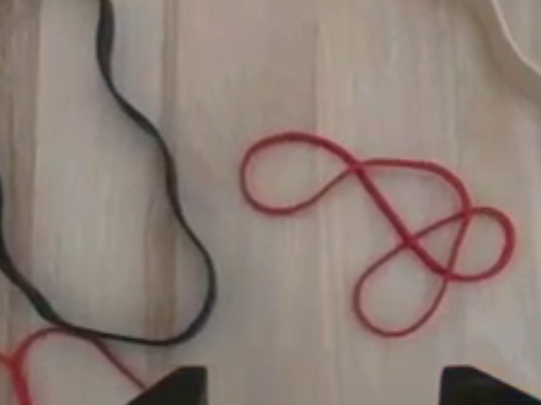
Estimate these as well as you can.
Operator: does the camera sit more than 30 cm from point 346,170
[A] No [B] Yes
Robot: A
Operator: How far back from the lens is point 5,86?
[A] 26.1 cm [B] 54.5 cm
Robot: A
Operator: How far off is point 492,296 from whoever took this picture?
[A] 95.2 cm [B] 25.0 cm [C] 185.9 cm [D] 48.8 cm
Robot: B
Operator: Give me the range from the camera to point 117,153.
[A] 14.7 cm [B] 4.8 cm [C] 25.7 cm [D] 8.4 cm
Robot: C
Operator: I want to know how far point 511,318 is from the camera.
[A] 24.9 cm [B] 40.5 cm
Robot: A
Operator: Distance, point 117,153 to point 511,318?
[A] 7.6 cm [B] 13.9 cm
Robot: B
